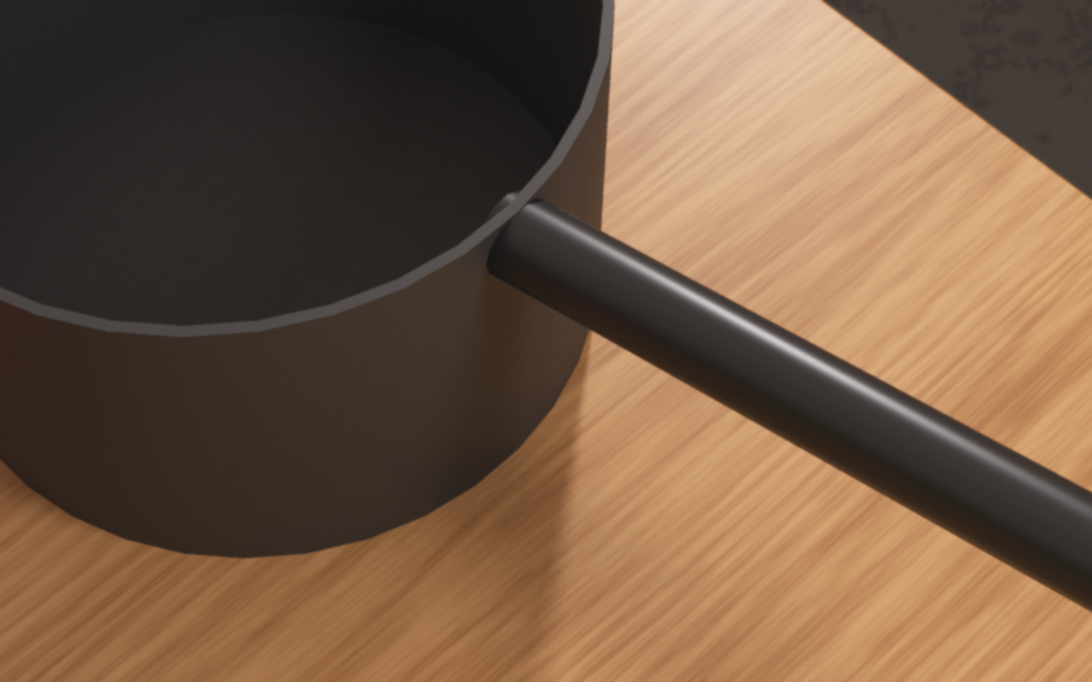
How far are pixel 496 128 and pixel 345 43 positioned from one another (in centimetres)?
5.9

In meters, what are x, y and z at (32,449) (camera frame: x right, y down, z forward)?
(-0.135, 0.029, 0.608)

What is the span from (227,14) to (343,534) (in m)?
0.191

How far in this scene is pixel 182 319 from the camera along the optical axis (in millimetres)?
665

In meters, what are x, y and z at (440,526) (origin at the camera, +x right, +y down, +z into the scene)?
(-0.029, 0.051, 0.632)

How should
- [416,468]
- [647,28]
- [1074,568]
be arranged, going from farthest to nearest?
[647,28] → [416,468] → [1074,568]

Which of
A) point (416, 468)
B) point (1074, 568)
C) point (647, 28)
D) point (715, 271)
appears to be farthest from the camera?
point (647, 28)

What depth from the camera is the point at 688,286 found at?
0.526m

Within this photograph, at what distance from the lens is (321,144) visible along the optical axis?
2.294 feet

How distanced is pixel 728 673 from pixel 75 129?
0.263 metres

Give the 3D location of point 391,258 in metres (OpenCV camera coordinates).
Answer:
(-0.045, -0.024, 0.676)

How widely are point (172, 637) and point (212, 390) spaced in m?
0.095

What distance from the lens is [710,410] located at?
25.63 inches

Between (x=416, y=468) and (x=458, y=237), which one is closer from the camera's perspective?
(x=416, y=468)

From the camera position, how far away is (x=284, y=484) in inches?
23.35

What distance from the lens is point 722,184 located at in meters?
0.694

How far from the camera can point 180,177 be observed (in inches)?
27.28

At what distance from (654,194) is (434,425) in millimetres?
131

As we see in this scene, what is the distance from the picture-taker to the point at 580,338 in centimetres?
65.1

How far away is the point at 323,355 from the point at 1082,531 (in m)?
0.183

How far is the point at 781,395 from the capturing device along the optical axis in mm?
504

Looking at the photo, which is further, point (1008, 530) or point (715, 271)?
point (715, 271)
